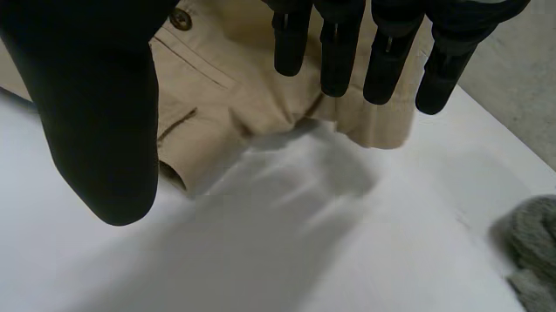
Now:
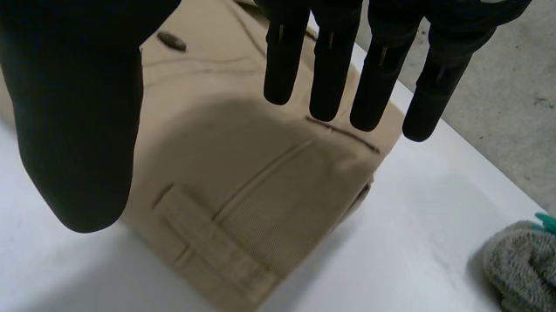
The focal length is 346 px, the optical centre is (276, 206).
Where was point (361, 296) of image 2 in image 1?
[395, 243]
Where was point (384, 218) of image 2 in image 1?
[415, 186]
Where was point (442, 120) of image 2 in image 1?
[475, 102]
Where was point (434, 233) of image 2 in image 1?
[460, 201]
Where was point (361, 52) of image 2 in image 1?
hidden
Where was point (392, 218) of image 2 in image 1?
[422, 186]
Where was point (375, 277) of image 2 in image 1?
[407, 230]
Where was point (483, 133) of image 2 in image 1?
[517, 114]
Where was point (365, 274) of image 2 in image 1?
[398, 228]
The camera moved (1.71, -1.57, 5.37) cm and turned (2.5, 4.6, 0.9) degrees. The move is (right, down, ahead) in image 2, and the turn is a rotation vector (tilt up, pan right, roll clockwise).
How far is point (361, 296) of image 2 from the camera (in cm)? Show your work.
Same point in image 1: (395, 243)
Lens distortion: small
With the camera's turn undone = (395, 243) rotated by (-2.5, -4.6, -0.9) degrees = (366, 256)
Shift in y = 256 − 296 = -40 px
Pixels from centre = 256 − 206 = 50 px
Depth = (focal length × move down − pixels from centre × move ahead) ÷ shift = (346 × (-1.57) − 50 × 5.37) ÷ (-40) = (-543.22 − 268.5) ÷ (-40) = -811.72 ÷ (-40) = 20.3 cm
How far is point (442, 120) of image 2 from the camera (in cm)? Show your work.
Same point in image 1: (475, 102)
Lens distortion: small
With the camera's turn undone = (475, 102) rotated by (-2.5, -4.6, -0.9) degrees = (436, 119)
Shift in x = 436 − 442 = -6 px, too small to triangulate
Depth by eye ≈ 56.9 cm
